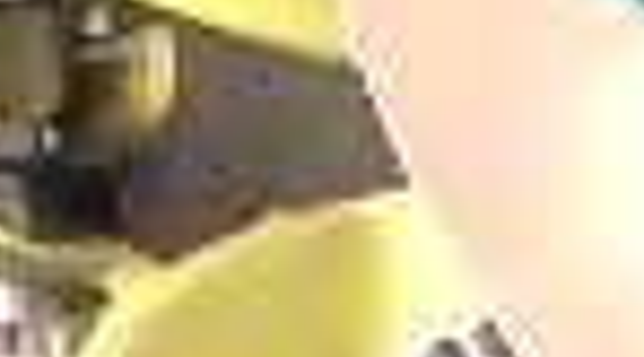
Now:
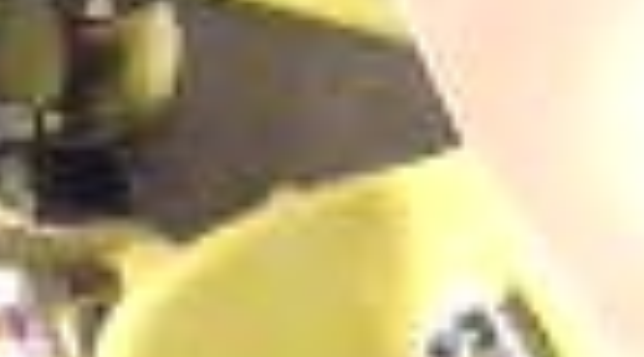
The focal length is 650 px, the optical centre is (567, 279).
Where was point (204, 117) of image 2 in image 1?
[201, 140]
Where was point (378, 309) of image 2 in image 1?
[353, 335]
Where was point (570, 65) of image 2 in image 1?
[501, 95]
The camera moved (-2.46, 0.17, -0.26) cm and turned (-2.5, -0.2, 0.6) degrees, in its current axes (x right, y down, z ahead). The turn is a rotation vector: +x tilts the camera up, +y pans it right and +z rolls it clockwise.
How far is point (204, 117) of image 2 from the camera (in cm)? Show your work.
In image 1: (201, 140)
Lens distortion: too large to triangulate
Depth ≈ 217.5 cm
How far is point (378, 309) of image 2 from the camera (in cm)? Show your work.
In image 1: (353, 335)
Lens distortion: small
With the camera's turn undone = (353, 335) rotated by (2.5, 0.2, -0.6) degrees = (357, 309)
Parallax in x = 357 − 378 = -21 px
Pixels from centre = 357 − 567 = -210 px
Depth = (focal length × move right − pixels from centre × move ahead) / parallax = (650 × (-2.46) − (-210) × (-0.26)) / (-21) = (-1599 − 54.6) / (-21) = -1653.6 / (-21) = 78.7 cm
